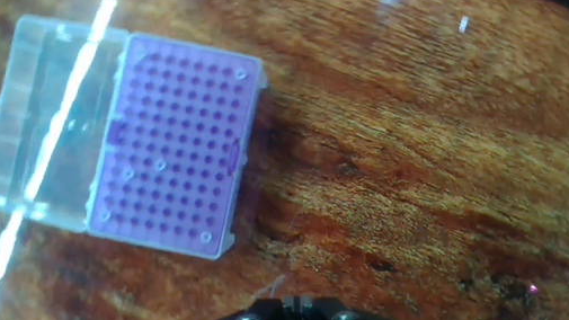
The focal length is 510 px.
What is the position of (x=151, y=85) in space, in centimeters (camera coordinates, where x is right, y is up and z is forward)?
(-8.0, 4.5, 31.1)

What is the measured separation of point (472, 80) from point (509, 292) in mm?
142

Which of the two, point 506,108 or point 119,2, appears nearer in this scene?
point 506,108

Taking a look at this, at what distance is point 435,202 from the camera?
336 mm

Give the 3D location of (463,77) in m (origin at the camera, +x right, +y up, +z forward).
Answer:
(0.120, 0.055, 0.337)

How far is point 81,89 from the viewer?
1.184 ft

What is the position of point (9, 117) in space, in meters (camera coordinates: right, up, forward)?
(-0.188, 0.029, 0.360)

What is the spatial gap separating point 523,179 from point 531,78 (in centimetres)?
6.8

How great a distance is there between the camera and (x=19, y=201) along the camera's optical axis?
0.361m

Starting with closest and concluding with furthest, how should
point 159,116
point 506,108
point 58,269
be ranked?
point 159,116
point 506,108
point 58,269

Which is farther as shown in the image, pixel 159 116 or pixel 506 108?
pixel 506 108

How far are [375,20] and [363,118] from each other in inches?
2.65

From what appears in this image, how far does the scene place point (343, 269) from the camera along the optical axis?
1.114 feet

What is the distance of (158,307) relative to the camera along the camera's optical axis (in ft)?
1.148

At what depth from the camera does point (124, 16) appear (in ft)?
1.190

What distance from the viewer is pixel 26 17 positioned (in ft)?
1.212

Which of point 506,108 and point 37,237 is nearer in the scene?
point 506,108

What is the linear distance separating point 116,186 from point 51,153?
82 mm

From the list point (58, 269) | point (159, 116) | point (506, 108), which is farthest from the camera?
point (58, 269)

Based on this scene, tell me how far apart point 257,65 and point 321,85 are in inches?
2.33

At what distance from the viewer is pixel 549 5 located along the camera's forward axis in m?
0.334

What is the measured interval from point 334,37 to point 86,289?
9.50 inches

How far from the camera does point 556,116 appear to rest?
0.330 metres
